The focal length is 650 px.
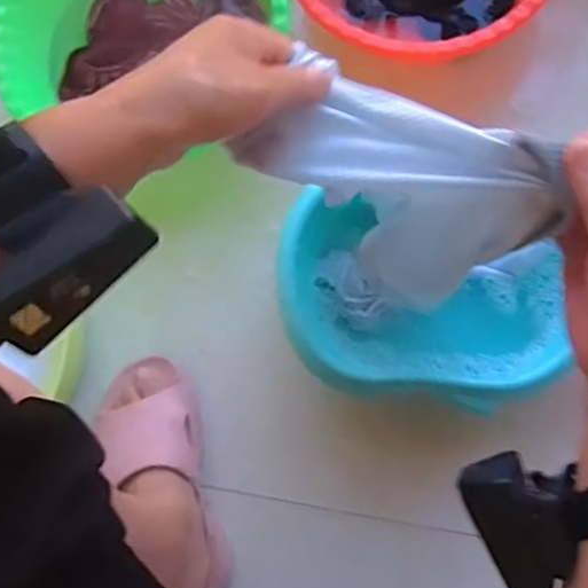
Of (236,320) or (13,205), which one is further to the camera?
(236,320)

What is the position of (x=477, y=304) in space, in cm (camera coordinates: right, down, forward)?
(18.5, 1.0, 63.6)

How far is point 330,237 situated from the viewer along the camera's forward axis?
0.669 meters

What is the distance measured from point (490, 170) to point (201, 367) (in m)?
0.475

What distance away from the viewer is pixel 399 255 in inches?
20.26

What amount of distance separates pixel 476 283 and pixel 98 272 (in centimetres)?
45.1

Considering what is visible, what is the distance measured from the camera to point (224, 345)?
735 millimetres

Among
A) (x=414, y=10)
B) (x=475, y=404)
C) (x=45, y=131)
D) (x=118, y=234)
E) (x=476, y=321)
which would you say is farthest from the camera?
(x=414, y=10)

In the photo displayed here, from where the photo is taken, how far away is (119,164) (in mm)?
308

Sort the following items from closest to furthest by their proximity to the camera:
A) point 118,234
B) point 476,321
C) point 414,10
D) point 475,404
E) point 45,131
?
point 118,234 → point 45,131 → point 475,404 → point 476,321 → point 414,10

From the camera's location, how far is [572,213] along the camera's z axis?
28.8 centimetres

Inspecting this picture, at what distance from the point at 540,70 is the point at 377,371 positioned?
919 mm

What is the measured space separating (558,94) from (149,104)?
1.193 meters

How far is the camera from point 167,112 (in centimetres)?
30.7

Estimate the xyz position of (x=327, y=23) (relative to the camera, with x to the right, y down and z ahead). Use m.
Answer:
(0.036, -0.278, 0.655)

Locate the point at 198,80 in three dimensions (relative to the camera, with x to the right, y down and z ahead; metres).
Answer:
(-0.042, -0.099, 0.308)

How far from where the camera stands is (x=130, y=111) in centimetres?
30.3

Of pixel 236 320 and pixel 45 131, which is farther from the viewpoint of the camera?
pixel 236 320

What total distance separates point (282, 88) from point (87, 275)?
5.62 inches

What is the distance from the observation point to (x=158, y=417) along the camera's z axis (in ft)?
2.242

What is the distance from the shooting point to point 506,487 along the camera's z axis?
297mm

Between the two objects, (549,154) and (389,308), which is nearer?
(549,154)

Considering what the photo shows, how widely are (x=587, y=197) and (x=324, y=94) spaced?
0.164 meters
